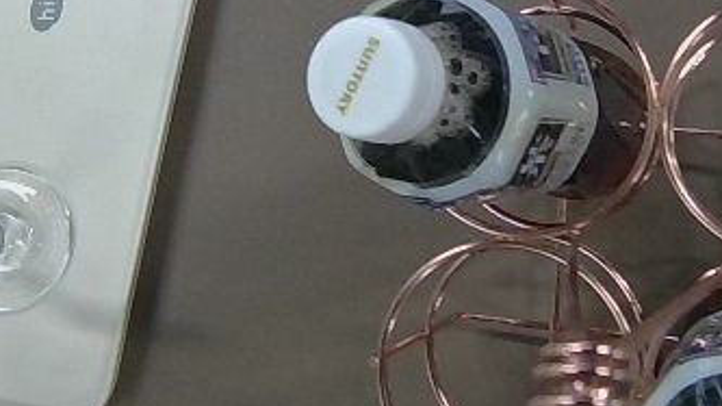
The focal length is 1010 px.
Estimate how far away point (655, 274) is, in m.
0.454
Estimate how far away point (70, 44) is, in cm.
49.8
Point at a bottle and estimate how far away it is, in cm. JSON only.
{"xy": [456, 96], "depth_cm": 29.8}
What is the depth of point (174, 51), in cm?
48.8
